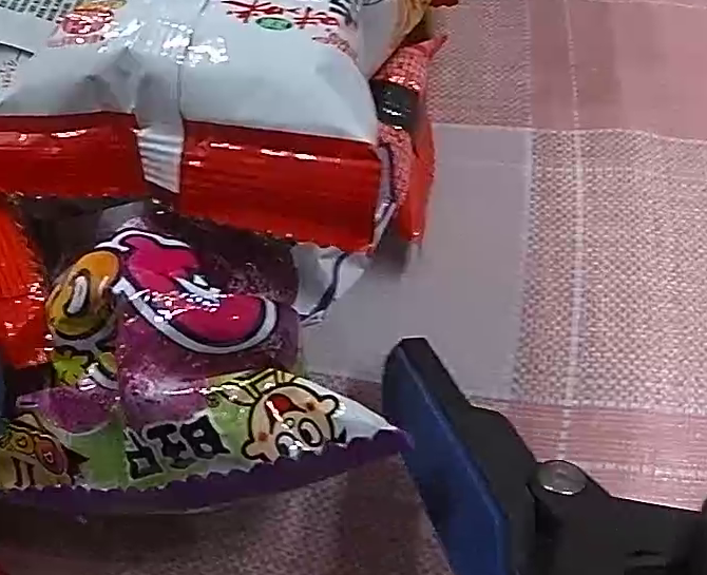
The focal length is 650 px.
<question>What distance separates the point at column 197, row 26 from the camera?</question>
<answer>102 mm</answer>
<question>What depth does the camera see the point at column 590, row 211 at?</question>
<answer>159 mm</answer>
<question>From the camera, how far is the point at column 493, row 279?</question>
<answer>155 mm</answer>
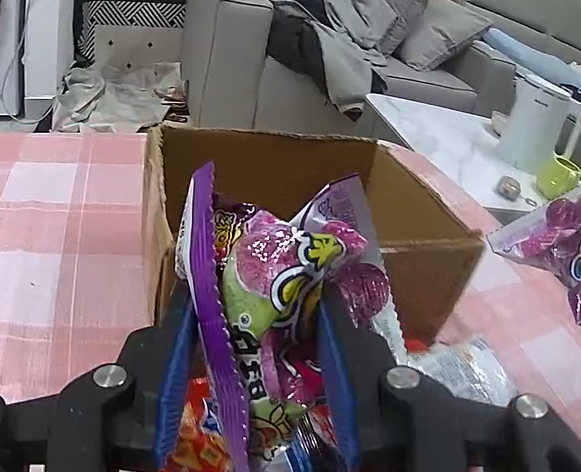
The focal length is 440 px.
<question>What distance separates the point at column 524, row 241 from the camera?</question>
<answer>191 mm</answer>
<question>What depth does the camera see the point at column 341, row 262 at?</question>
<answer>121 mm</answer>
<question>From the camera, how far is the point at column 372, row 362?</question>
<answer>93 mm</answer>
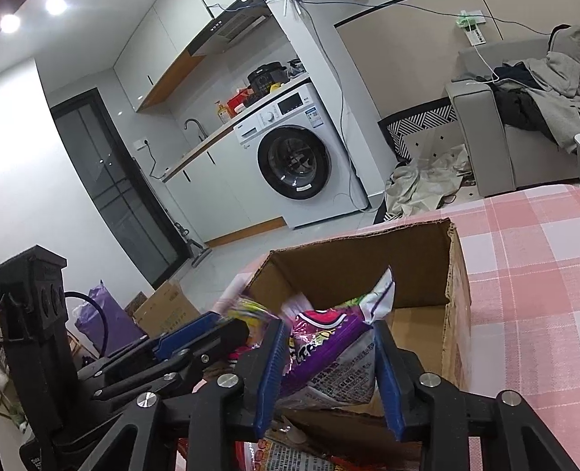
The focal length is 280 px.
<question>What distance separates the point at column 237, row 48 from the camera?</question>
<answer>1963 mm</answer>
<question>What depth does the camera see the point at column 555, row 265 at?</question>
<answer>190 mm</answer>
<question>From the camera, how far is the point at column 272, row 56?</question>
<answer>1889 mm</answer>
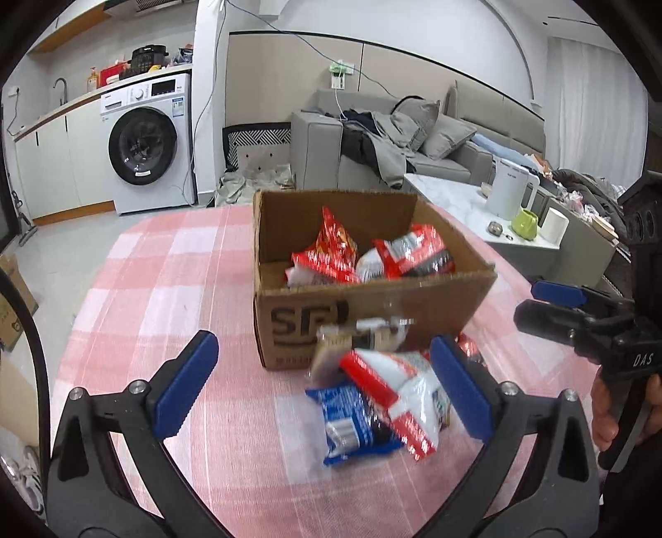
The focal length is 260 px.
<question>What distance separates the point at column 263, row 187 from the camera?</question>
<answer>1737 mm</answer>
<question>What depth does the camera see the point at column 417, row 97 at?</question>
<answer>1616 mm</answer>
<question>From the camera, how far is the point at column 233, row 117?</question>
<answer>1691 mm</answer>
